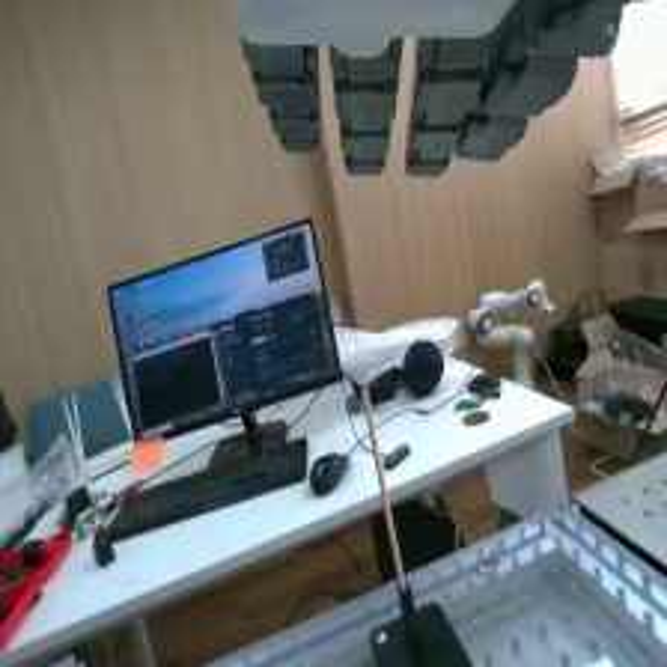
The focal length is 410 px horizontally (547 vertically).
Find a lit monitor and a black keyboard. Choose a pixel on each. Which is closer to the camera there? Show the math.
Lit monitor: at (227, 329), depth ≈ 105.4 cm
Black keyboard: at (206, 489), depth ≈ 89.8 cm
Comparison: 89.8 < 105.4
Answer: black keyboard
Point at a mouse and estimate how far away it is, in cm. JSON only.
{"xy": [329, 474], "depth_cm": 77.9}
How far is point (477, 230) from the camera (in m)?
2.895
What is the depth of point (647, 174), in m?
2.695
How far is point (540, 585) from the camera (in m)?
0.374
